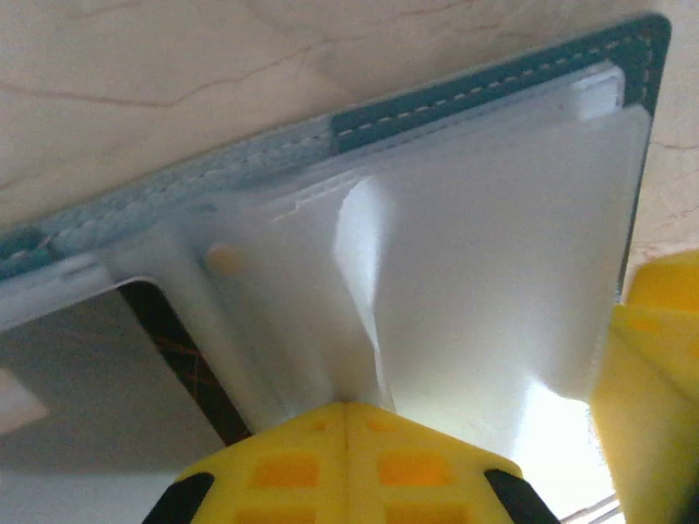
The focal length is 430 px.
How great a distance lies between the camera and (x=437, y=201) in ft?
0.250

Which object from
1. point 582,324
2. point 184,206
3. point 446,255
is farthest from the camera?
point 582,324

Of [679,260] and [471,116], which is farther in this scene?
[679,260]

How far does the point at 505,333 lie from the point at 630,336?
28 millimetres

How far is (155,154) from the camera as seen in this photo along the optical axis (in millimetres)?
61

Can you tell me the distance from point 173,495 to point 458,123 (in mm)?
71

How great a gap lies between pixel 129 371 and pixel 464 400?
0.076 metres

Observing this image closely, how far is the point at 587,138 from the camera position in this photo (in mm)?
84

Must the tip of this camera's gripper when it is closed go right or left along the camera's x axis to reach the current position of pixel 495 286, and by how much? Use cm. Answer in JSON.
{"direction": "right", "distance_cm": 3.1}

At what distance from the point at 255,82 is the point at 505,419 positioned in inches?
4.15

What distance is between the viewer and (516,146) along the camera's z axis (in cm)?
7.7

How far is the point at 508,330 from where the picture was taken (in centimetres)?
9.9

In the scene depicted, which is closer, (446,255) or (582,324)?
(446,255)

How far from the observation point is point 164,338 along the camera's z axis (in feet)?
0.228

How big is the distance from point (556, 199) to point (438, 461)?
0.185ft

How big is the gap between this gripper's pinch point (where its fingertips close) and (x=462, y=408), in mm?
33

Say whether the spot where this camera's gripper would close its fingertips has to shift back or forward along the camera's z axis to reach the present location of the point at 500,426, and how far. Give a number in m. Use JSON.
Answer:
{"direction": "forward", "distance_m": 0.025}

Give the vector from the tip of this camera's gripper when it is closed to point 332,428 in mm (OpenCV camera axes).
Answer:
(-3, -6, -16)

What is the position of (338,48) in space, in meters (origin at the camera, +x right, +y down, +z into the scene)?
(-0.001, -0.032, 0.063)

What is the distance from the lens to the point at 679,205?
0.368ft

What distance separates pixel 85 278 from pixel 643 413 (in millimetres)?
89

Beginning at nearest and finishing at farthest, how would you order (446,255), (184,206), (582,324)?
1. (184,206)
2. (446,255)
3. (582,324)

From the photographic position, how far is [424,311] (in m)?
0.087

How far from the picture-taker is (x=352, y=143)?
0.221 feet

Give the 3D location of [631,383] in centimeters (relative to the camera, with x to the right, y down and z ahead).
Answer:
(4.9, 2.0, 7.2)

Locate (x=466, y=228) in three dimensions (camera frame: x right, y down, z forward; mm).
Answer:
(23, -7, 81)

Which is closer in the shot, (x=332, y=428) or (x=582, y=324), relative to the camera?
(x=332, y=428)
